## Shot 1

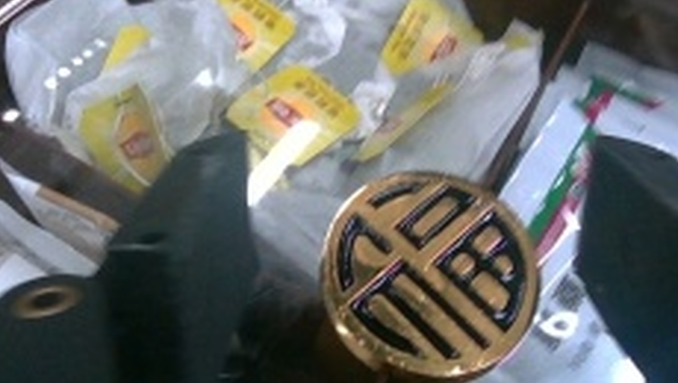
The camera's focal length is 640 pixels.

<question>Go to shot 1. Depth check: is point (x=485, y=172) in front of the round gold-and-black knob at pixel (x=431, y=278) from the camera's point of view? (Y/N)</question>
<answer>N</answer>
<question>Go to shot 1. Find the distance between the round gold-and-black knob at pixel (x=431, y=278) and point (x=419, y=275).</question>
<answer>about 2mm</answer>
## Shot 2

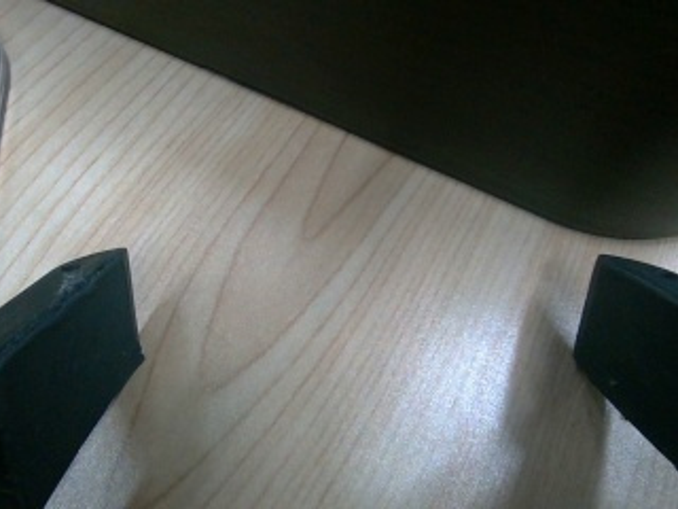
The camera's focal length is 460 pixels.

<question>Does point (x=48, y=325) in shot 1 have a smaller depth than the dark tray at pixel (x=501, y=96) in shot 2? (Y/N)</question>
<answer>Y</answer>
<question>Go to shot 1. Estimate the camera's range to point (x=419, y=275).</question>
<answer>about 94mm</answer>
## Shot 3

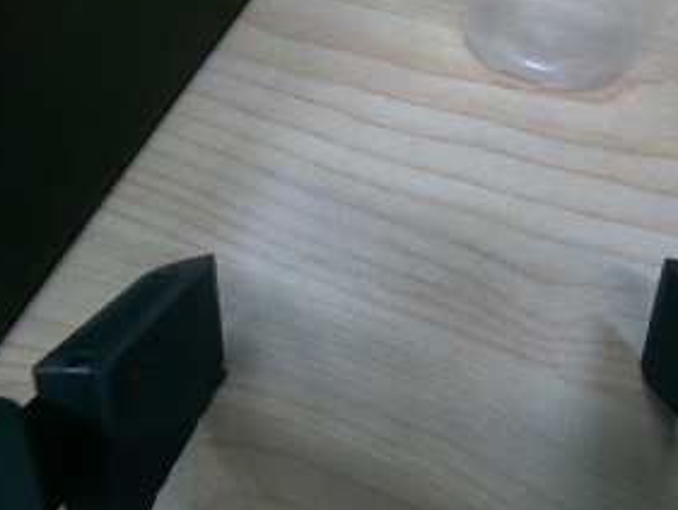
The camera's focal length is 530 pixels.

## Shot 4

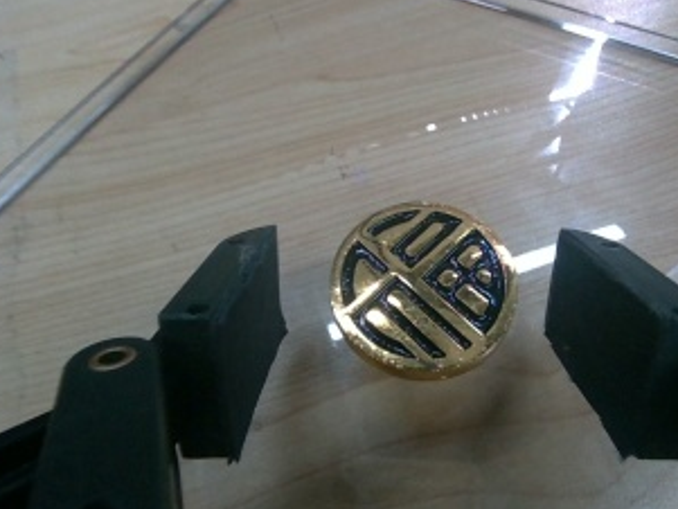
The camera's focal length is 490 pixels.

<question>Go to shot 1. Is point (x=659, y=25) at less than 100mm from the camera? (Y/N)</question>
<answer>N</answer>
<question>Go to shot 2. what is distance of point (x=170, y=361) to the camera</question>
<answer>about 92mm</answer>
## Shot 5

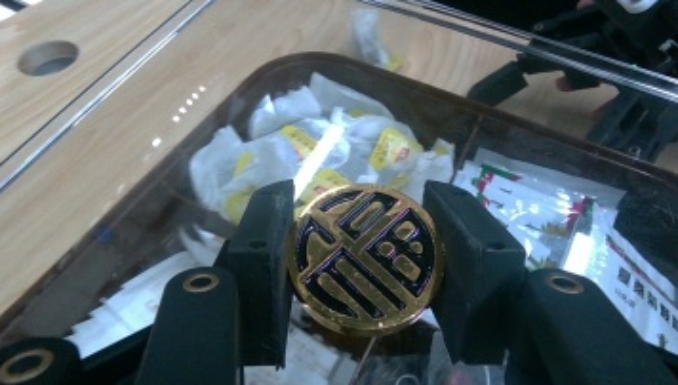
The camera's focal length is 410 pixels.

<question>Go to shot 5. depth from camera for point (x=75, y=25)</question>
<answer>about 374mm</answer>
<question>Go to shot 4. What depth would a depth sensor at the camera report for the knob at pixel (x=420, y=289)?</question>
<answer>about 85mm</answer>
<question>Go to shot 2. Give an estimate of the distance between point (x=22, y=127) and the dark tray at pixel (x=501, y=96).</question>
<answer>about 117mm</answer>
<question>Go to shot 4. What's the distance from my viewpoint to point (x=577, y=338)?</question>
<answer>about 84mm</answer>
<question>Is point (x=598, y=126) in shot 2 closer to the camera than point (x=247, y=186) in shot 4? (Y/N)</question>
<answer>Y</answer>
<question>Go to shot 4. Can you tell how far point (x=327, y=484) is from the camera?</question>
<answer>about 102mm</answer>
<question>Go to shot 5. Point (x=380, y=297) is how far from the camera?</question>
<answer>about 88mm</answer>
